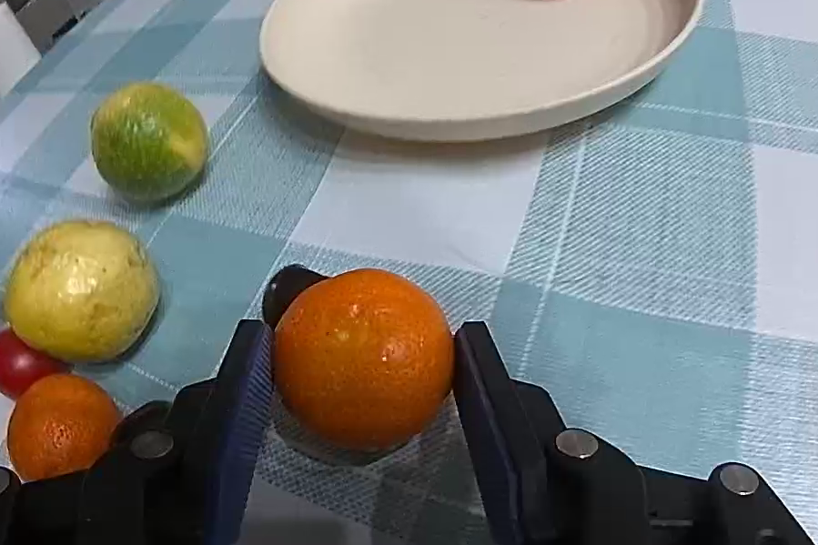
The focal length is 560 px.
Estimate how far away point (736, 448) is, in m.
0.117
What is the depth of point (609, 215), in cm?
18.1
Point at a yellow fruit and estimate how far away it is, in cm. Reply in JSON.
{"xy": [83, 303], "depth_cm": 16.9}
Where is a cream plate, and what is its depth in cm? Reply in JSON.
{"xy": [481, 121], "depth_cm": 19.2}
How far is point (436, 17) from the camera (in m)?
0.285
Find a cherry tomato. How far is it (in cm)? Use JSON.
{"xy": [15, 362], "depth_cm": 17.6}
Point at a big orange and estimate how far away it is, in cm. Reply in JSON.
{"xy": [363, 380], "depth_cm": 10.8}
